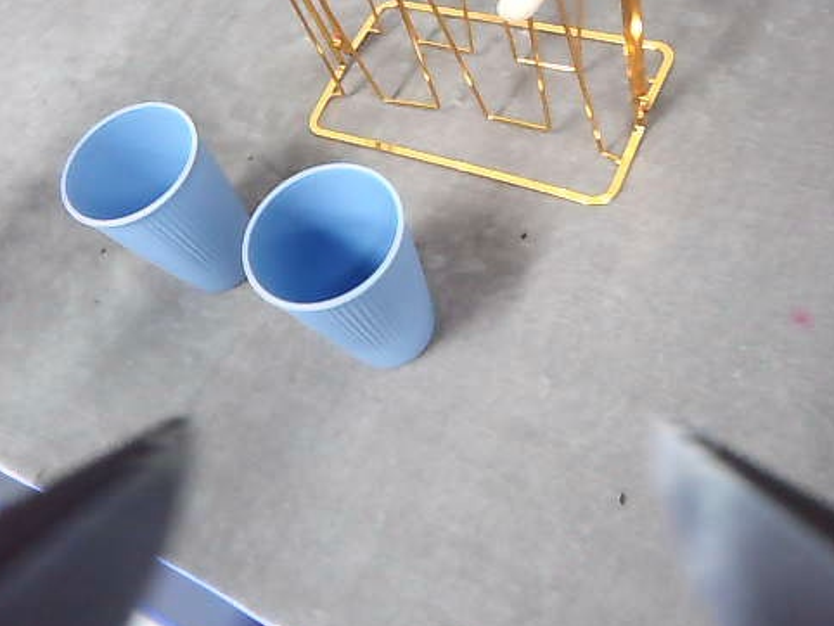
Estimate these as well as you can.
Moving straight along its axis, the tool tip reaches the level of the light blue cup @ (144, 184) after 37.6 centimetres.
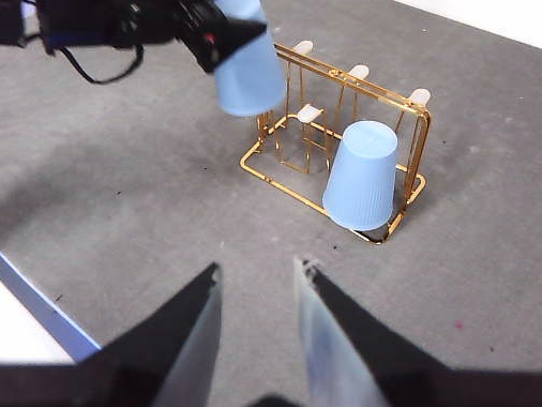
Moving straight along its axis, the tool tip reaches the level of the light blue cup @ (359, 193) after 36.2 centimetres.
